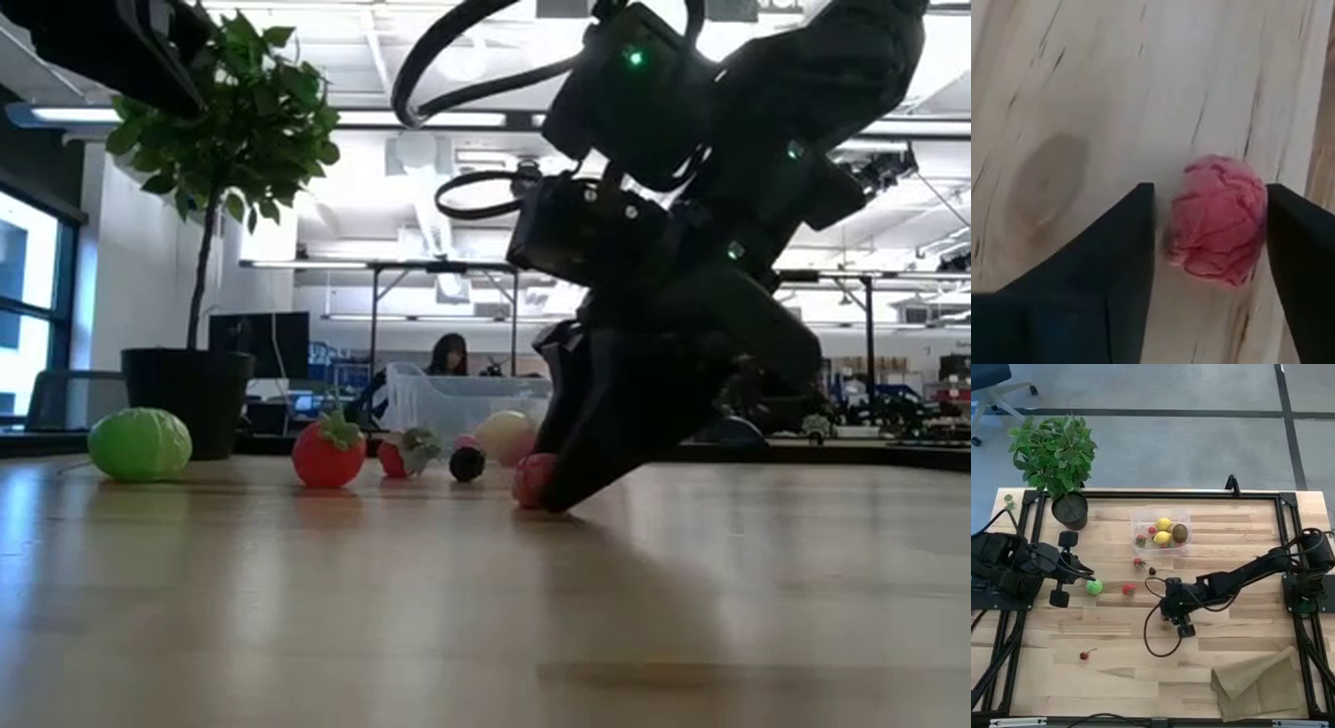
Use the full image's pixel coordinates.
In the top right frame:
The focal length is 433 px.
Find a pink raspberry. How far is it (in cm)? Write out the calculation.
Pixel: (1216, 221)
Opposite edges: (1199, 278), (1238, 161)
Size in the image = √((1238 − 1199)² + (278 − 161)²) = 123 px
Real size ≈ 2.6 cm
Distance from the camera = focal length × real size / size in the image = 433 × 2.6 / 123 = 9.2 cm
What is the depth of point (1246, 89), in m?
0.107
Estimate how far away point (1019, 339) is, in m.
0.036
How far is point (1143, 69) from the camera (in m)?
0.107
